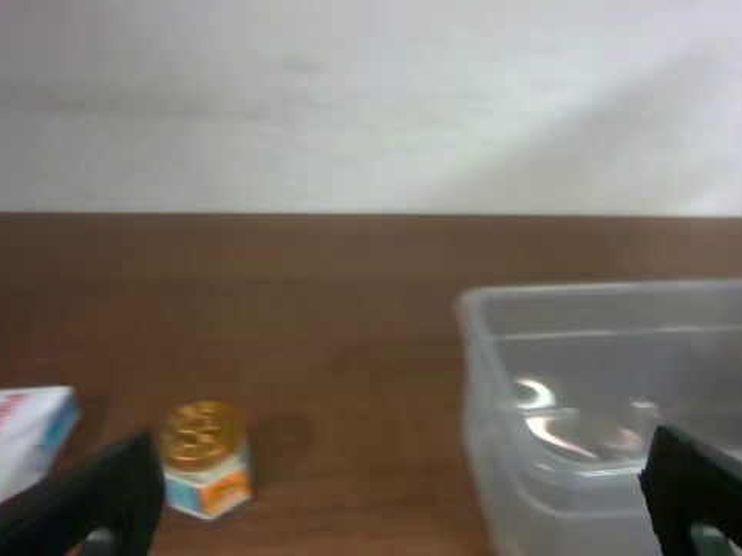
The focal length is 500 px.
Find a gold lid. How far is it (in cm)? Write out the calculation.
Location: (201, 433)
Edge pixels: (163, 437), (240, 437)
Span in the image = 240 - 163 = 77 px
Physical span: about 3.8 cm
Depth = focal length * physical span / span in the image = 500 * 3.8 / 77 = 24.7 cm
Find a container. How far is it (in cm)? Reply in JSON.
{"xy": [603, 360], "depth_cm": 32.8}
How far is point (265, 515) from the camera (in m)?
0.270
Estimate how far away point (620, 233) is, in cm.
61.9
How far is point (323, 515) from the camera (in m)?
0.272
